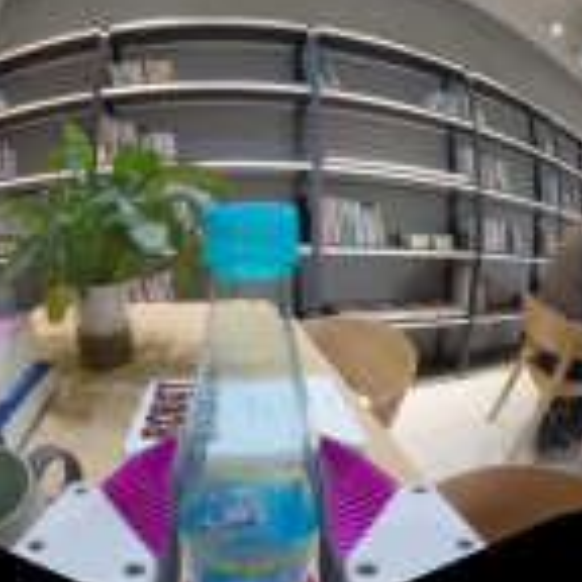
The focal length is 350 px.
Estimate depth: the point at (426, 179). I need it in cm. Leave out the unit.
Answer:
179
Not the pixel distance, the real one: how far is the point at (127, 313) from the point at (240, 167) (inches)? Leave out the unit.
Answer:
51
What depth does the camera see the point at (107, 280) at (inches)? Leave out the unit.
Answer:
19
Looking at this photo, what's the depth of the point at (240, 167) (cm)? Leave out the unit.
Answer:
163
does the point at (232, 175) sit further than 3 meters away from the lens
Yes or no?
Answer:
No.
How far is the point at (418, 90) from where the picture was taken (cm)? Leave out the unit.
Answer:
198
